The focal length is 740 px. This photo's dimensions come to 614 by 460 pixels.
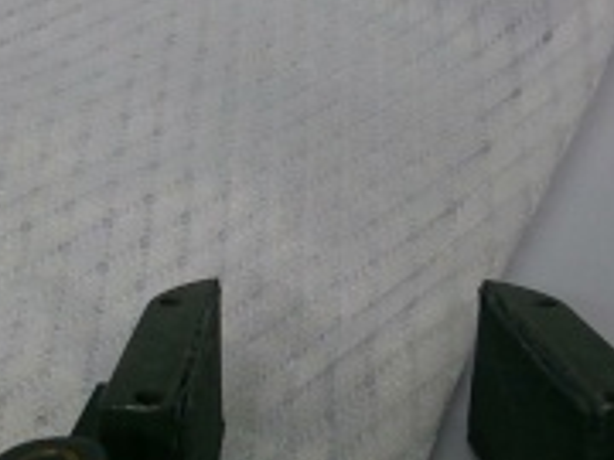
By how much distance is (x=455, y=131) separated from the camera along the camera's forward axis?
0.445 ft

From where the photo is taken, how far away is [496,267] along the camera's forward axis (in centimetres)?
12.4

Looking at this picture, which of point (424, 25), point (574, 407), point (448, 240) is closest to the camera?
point (574, 407)

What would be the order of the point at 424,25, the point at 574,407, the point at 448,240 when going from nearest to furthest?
the point at 574,407 → the point at 448,240 → the point at 424,25

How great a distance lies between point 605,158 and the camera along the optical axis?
0.132 metres

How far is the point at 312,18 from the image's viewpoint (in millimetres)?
147

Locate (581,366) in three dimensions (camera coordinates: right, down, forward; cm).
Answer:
(2.8, 1.4, 7.5)

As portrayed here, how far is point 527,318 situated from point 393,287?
0.038 m

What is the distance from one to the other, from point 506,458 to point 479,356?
0.013m

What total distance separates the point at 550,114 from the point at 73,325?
9.1 cm

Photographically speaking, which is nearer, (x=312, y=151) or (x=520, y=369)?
(x=520, y=369)

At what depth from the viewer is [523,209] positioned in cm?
12.8

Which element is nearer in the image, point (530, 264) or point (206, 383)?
point (206, 383)

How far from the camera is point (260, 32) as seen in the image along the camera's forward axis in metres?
0.146

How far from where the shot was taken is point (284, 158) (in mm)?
133

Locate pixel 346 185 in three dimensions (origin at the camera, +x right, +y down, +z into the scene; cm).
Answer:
(0.7, -0.7, 13.1)

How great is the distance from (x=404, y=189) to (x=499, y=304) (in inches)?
1.74

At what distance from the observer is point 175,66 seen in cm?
14.2

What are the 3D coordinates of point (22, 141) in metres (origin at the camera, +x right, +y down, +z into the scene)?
(-0.052, -0.016, 0.135)

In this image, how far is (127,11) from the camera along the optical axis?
147 millimetres

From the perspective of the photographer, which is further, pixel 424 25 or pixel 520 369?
pixel 424 25
